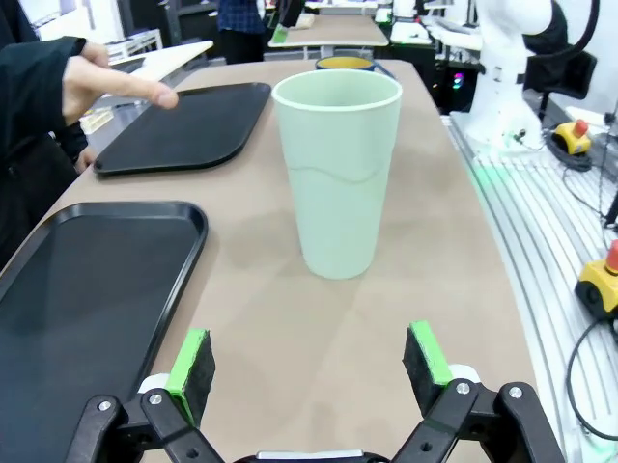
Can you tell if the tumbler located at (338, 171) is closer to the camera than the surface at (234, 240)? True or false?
True
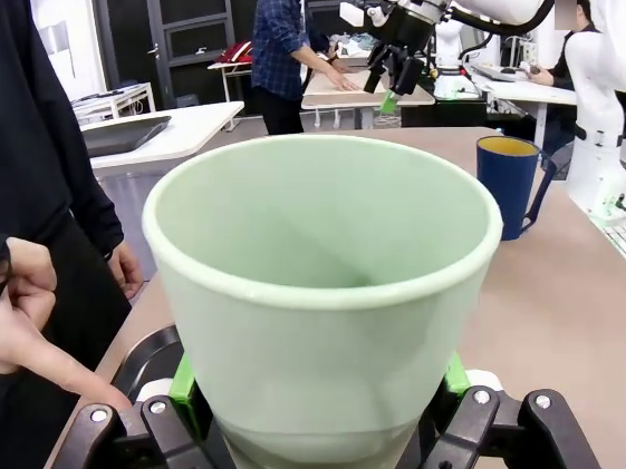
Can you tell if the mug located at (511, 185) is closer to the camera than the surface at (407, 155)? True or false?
False
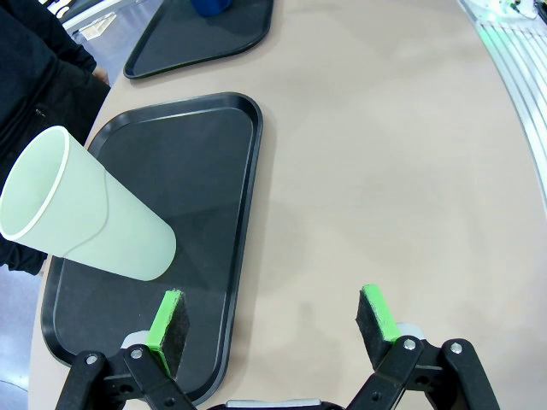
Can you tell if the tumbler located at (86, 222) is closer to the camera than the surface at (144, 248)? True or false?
True
